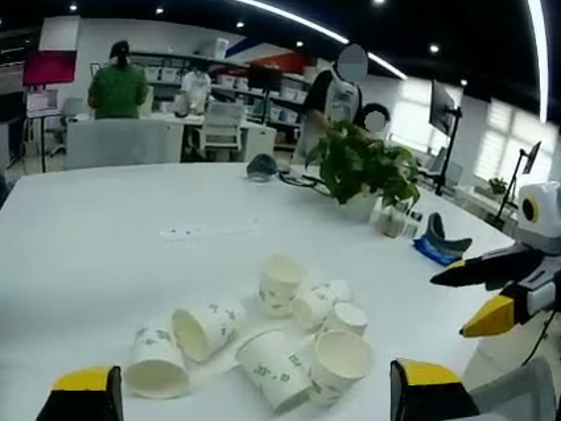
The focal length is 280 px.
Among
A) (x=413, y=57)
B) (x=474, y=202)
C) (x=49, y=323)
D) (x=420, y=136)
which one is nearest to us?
(x=49, y=323)

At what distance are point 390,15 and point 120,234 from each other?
485.2cm

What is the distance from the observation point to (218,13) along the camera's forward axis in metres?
4.162

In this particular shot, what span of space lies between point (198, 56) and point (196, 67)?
0.810ft

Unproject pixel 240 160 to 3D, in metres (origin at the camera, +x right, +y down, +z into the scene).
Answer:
(-0.475, -0.617, 3.348)

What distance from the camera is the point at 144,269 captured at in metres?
0.457

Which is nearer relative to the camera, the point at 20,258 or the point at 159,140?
the point at 20,258

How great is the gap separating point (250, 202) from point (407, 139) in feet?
18.938

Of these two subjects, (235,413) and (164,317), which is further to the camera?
(164,317)

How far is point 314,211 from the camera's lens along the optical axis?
0.919m

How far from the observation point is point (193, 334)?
30.3 centimetres

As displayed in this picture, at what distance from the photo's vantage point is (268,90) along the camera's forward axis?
13.150ft

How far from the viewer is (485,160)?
4262 mm

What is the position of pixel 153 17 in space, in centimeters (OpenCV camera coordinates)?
(-217.7, -363.0, 382.2)

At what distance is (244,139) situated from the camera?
10.836 ft

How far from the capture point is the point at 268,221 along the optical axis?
774 millimetres

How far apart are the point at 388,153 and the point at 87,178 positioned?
1022 mm

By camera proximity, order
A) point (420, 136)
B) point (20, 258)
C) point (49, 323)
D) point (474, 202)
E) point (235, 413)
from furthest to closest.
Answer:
point (420, 136) → point (474, 202) → point (20, 258) → point (49, 323) → point (235, 413)

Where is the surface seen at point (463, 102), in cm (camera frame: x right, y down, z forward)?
(383.4, -231.8, 455.0)

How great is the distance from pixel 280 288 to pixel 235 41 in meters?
5.941

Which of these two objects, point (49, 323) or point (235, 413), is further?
point (49, 323)

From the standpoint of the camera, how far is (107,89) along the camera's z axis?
1728 mm

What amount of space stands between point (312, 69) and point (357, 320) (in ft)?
22.460
